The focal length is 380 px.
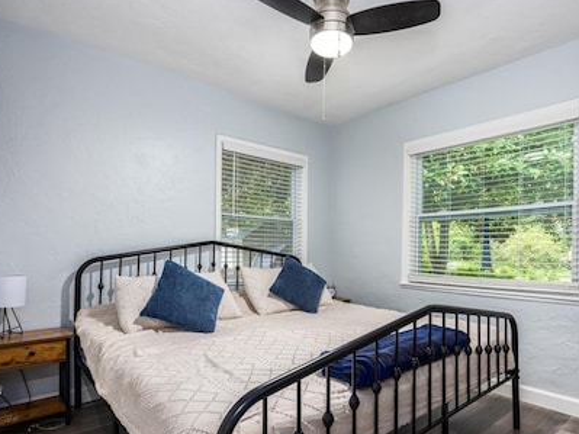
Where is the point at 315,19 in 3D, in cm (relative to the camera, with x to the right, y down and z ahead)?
(16, -110, 225)

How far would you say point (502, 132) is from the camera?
10.0 feet

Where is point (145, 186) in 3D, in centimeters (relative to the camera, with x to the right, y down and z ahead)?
(-119, -24, 342)

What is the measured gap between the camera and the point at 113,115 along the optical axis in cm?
332

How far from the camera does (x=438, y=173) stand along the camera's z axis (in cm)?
361

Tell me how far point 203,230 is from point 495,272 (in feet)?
8.65

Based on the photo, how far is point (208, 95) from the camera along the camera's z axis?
12.5 feet

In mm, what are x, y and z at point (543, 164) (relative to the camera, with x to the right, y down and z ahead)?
(1989, -403, 2851)

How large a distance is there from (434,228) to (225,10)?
250 cm

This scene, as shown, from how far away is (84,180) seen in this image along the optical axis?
316cm

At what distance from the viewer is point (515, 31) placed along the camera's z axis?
2.64 meters

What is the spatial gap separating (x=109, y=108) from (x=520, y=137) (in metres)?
3.32

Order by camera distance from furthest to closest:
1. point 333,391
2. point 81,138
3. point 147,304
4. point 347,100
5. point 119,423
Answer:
1. point 347,100
2. point 81,138
3. point 147,304
4. point 119,423
5. point 333,391

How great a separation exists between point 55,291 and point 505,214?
11.7 ft

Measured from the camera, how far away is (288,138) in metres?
4.37

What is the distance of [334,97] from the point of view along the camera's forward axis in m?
3.95

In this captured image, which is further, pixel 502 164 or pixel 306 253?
pixel 306 253

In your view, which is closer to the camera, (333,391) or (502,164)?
(333,391)

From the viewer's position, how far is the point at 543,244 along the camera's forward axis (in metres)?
2.80

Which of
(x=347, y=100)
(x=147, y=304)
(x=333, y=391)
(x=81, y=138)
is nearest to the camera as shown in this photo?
(x=333, y=391)

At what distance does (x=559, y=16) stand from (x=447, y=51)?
0.73m

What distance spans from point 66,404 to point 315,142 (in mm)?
3422

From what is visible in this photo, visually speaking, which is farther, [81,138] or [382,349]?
[81,138]
